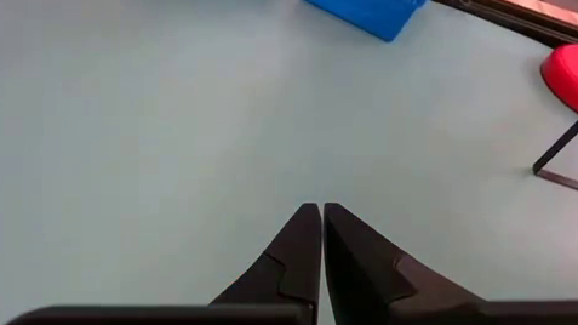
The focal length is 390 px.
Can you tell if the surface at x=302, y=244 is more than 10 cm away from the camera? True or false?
false
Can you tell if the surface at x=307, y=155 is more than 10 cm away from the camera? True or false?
true
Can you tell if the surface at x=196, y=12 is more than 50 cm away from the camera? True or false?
false
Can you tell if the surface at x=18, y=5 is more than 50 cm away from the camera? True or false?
false
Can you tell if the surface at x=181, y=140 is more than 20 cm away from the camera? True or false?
true
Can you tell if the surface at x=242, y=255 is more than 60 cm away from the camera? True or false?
false
